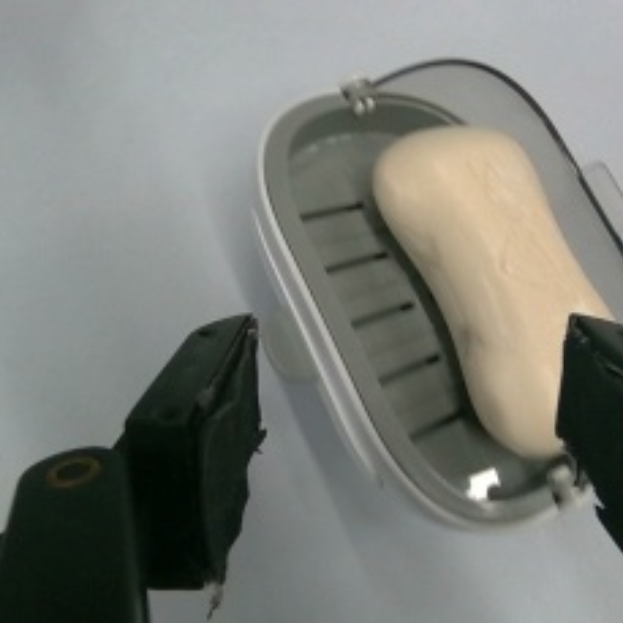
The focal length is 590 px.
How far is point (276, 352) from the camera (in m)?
0.199
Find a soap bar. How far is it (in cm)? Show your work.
Pixel: (463, 208)
Opposite edges: (444, 312), (569, 252)
Span in the image = √((569 − 444)² + (312 − 252)²) = 139 px
Physical span ≈ 4.4 cm
Depth = focal length × physical span ÷ span in the image = 590 × 4.4 ÷ 139 = 18.7 cm
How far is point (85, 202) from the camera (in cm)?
21.1
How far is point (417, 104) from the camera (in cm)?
21.1
